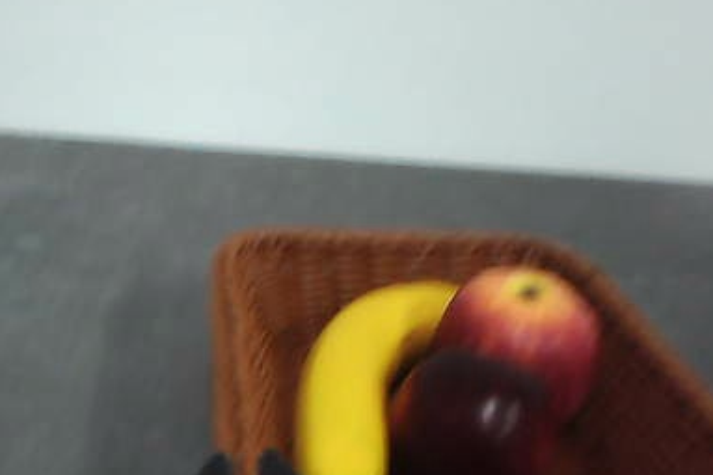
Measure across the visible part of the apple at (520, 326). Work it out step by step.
Actual size: about 6.6 cm
Endpoints: (461, 286), (594, 375)
Size in the image = sqrt((594 - 461)^2 + (375 - 286)^2) = 160 px
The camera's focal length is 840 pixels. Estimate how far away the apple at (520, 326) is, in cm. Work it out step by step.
Distance from the camera = focal length * actual size / size in the image = 840 * 6.6 / 160 = 34.6 cm
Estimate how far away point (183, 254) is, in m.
0.550
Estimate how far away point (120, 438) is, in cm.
38.0
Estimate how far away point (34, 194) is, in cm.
62.0
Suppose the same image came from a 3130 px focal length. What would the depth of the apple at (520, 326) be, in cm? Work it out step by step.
Distance from the camera = focal length * actual size / size in the image = 3130 * 6.6 / 160 = 129.1 cm
